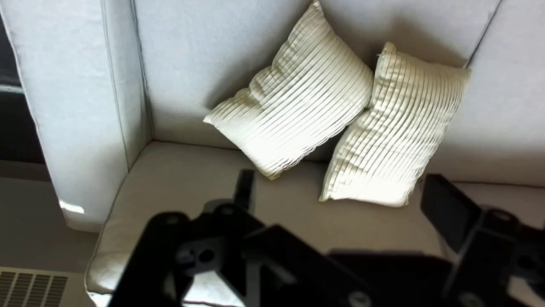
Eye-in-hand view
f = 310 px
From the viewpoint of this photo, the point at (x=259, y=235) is 9 centimeters away.
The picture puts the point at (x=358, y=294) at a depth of 7 centimeters.
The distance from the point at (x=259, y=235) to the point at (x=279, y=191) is 83 centimeters.
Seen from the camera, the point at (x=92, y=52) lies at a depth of 73 centimeters.
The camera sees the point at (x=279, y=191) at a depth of 92 centimeters.
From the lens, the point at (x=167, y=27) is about 78 centimeters away.
